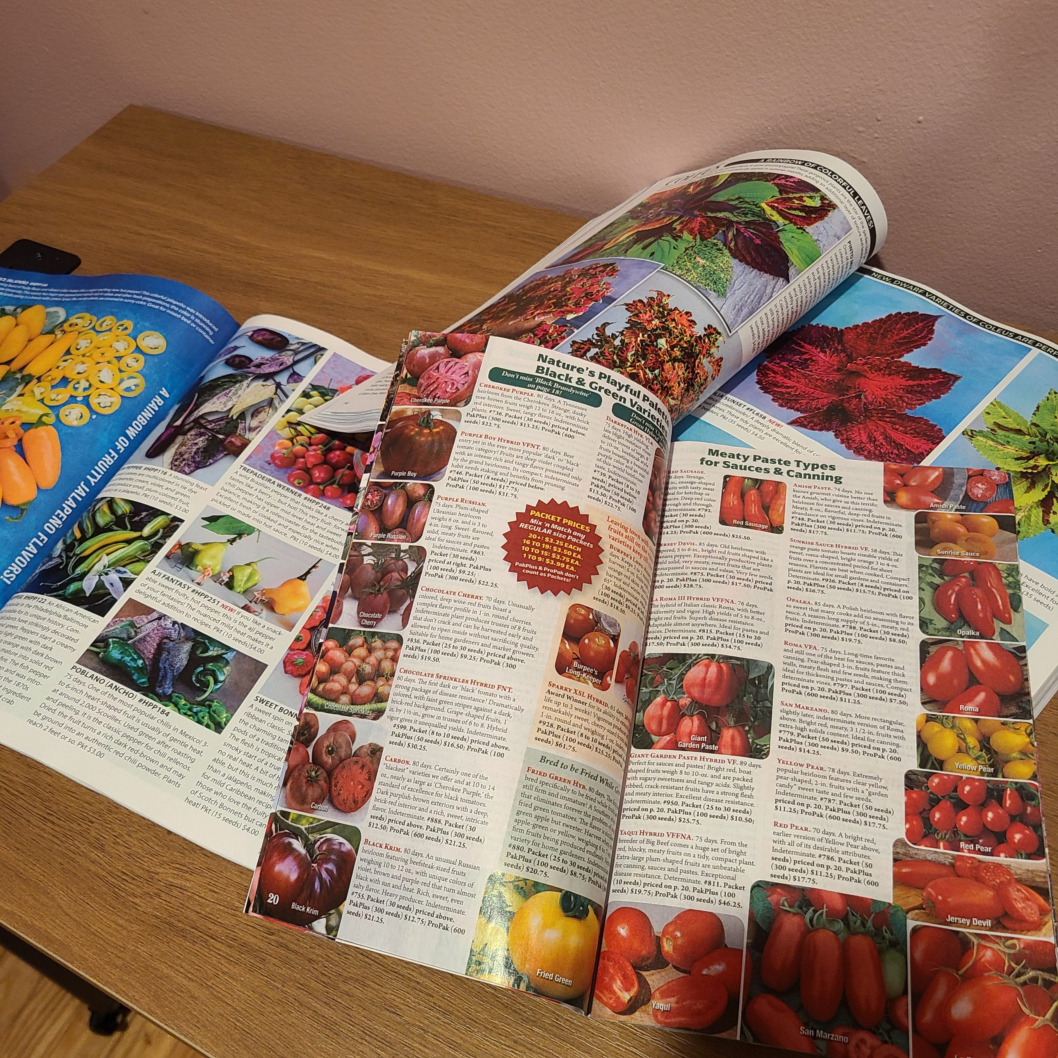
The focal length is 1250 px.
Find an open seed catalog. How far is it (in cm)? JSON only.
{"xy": [672, 699], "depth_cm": 44.4}
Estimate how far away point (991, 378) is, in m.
0.540
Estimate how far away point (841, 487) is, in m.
0.495
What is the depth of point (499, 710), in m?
0.415
